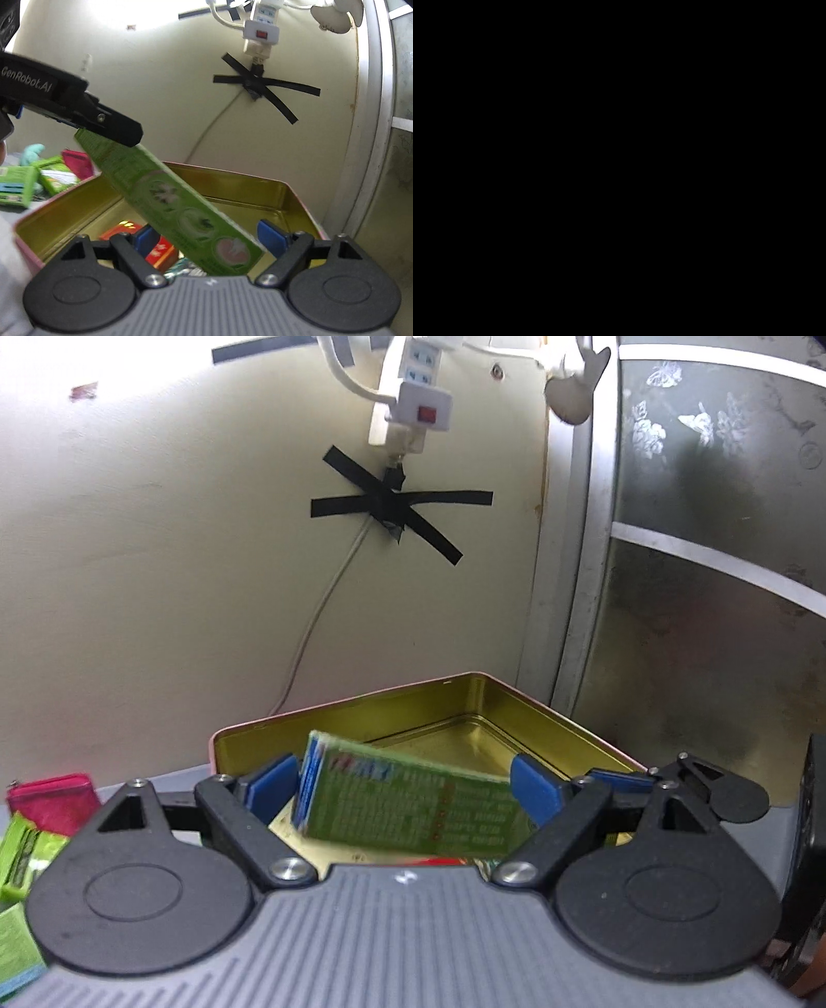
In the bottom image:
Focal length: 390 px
[request] Tell me how far it is between the cream wall at (155,543) and point (237,818). Tell me briefly.
[reply] Roughly 30.5cm.
[request] Tell me how far it is between the white power strip at (421,404) and the grey tabletop at (170,776). Tell me briefly.
[reply] Roughly 44.5cm.
[request] Tell me how far it is between point (311,605) and point (355,455). Tell me briefly.
[reply] Roughly 16.1cm.
[request] Tell me how far it is between point (338,625) and point (695,467). Tell me briefly.
[reply] Roughly 48.6cm.
[request] Tell me how far it is between point (301,347) and point (342,524). Tell me briefly.
[reply] Roughly 19.2cm.
[request] The cream wall at (155,543) vs point (355,455): is the first one farther from the camera? Yes or no?
[reply] No.
